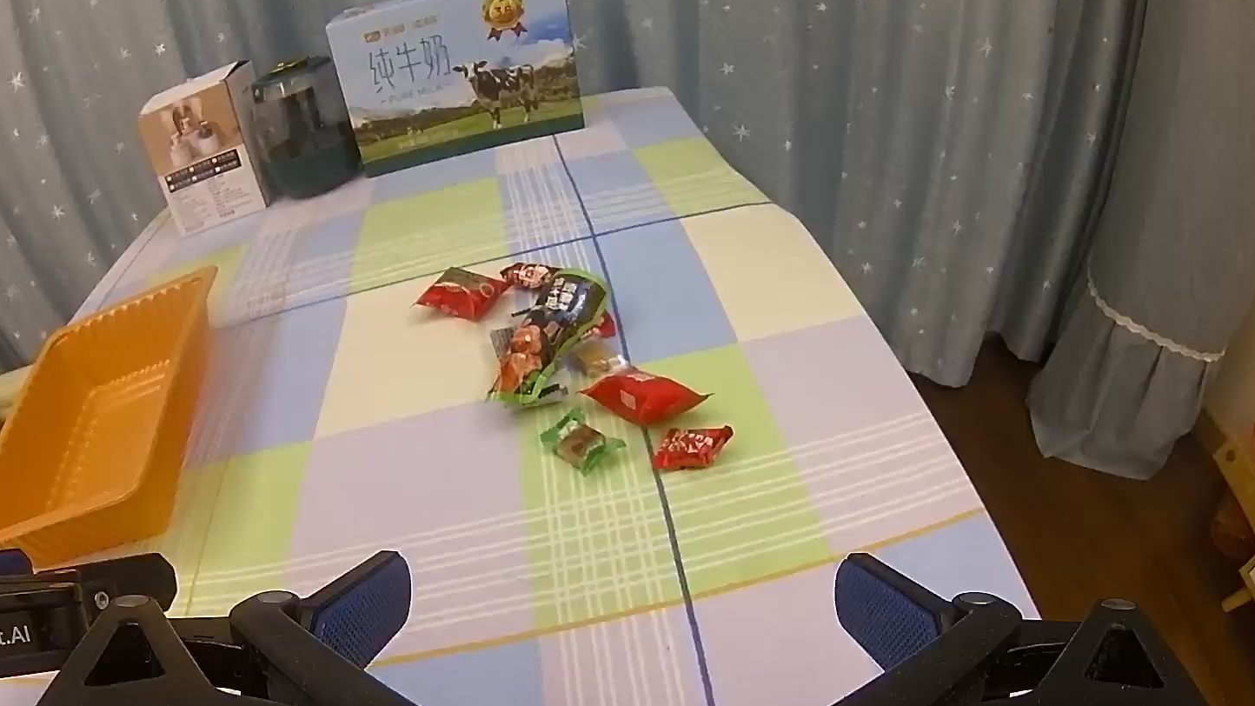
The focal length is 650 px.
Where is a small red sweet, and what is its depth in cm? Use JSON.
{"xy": [685, 446], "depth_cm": 35.5}
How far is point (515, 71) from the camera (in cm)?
68.3
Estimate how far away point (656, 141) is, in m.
0.70
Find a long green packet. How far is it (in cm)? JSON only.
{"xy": [574, 297], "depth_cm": 42.5}
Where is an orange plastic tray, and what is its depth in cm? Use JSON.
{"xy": [82, 474], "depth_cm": 40.8}
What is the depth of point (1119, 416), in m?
1.10
